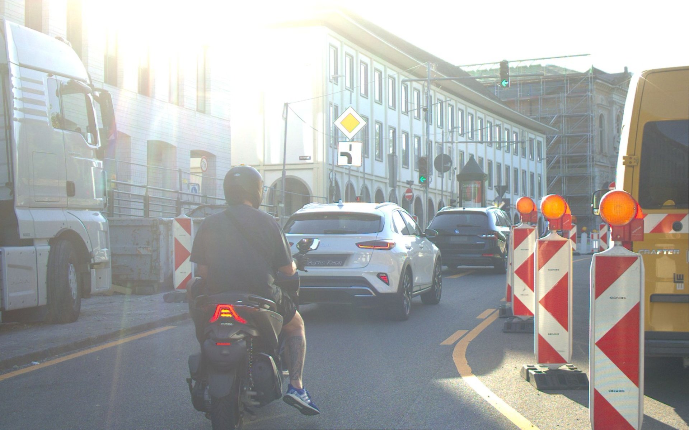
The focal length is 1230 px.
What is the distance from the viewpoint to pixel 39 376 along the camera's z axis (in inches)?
411

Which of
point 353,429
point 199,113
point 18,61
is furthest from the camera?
point 199,113

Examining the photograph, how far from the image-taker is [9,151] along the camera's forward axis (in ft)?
44.7

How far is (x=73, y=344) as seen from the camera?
11.8m

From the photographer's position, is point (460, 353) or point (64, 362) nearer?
point (64, 362)

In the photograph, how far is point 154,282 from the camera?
2072cm

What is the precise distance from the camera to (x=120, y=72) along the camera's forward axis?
129ft

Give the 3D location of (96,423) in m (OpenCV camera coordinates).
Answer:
(-1.67, 1.44, 8.37)

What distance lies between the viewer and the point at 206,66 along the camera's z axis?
4487 cm

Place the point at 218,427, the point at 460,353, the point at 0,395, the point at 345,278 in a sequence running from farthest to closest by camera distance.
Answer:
the point at 345,278 → the point at 460,353 → the point at 0,395 → the point at 218,427

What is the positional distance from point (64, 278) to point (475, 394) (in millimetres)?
6055

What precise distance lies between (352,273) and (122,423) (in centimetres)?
654

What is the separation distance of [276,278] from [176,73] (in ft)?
116

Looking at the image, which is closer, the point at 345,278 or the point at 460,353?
the point at 460,353

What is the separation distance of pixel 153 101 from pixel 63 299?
27.3 meters

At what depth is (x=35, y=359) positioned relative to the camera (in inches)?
433

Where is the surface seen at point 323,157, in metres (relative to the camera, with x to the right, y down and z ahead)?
(-0.91, -2.55, 59.48)

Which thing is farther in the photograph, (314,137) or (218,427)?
(314,137)

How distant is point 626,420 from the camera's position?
6.96m

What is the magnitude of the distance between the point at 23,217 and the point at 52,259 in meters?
0.64

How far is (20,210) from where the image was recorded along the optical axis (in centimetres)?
1414

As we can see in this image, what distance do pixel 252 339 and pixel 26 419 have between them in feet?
6.91

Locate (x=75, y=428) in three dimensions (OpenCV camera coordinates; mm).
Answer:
(-1749, 1418, 8058)
